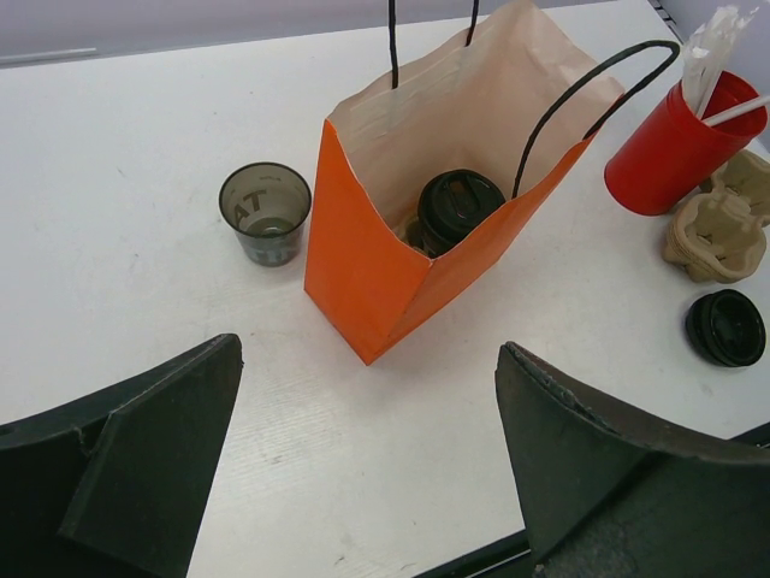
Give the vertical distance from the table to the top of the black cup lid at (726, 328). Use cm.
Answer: 4.2
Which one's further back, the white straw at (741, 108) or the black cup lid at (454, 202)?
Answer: white straw
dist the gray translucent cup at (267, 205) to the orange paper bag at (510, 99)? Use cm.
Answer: 26.9
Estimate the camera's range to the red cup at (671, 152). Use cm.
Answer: 54.4
